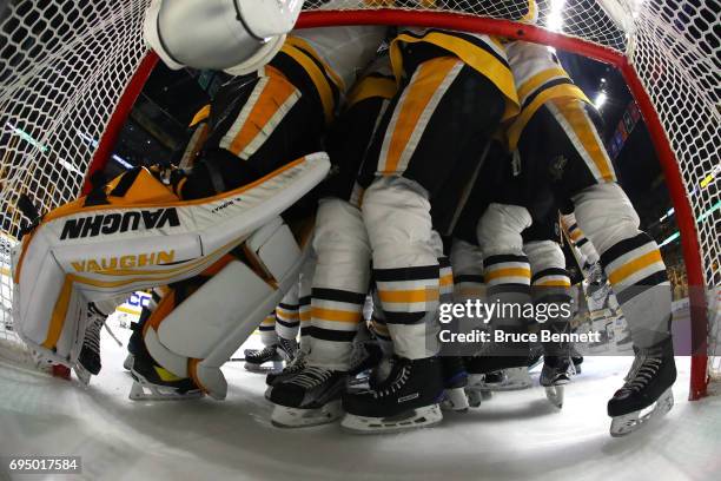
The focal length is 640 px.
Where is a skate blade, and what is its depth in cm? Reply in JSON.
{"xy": [394, 422], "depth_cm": 161.7}
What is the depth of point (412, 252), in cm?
166.2
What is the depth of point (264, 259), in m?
1.80
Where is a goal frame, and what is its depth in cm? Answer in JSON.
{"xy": [530, 37], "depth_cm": 182.0}
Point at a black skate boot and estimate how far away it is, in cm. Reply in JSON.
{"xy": [398, 399], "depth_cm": 162.5}
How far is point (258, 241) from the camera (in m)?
1.76
